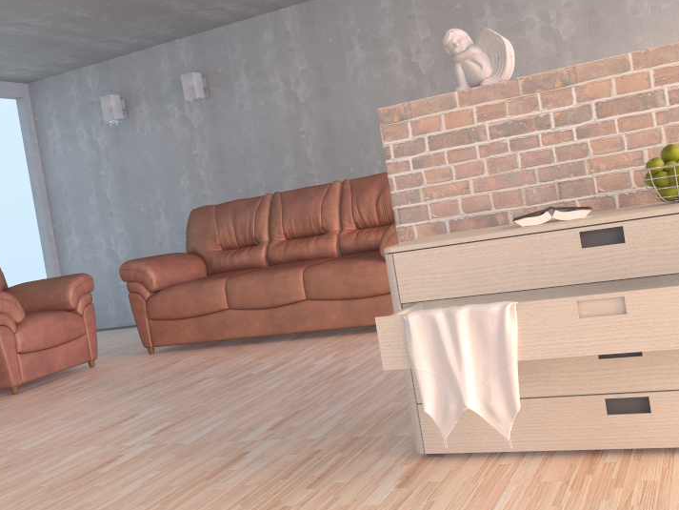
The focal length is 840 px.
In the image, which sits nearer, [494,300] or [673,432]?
[673,432]

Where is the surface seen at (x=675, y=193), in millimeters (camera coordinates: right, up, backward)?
(887, 161, -2279)

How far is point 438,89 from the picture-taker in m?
6.48

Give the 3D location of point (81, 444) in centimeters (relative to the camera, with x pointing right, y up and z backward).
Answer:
(-102, -75, -329)

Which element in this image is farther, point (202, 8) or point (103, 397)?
point (202, 8)

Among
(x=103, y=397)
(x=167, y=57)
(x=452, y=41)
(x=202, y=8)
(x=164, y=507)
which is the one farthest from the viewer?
(x=167, y=57)

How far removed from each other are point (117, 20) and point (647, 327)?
541 cm

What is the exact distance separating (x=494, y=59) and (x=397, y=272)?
0.83 m

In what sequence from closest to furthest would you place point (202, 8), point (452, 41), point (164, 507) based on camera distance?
point (164, 507) < point (452, 41) < point (202, 8)

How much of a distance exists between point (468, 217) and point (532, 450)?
2.63 ft

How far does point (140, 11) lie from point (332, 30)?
1.52 m

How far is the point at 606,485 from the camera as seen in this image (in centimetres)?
202

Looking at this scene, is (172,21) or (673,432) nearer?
(673,432)

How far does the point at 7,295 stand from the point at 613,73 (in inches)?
144

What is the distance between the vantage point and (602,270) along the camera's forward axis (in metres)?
2.17

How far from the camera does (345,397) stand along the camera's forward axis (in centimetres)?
339

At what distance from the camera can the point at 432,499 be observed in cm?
210

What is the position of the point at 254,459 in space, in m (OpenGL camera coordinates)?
(-0.27, -0.65, -2.69)

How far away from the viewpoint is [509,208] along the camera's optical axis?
2.70 m

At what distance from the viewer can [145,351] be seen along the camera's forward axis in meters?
5.91

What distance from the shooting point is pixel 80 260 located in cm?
801

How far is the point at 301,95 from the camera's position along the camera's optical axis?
22.7 feet

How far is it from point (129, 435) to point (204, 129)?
14.4 ft
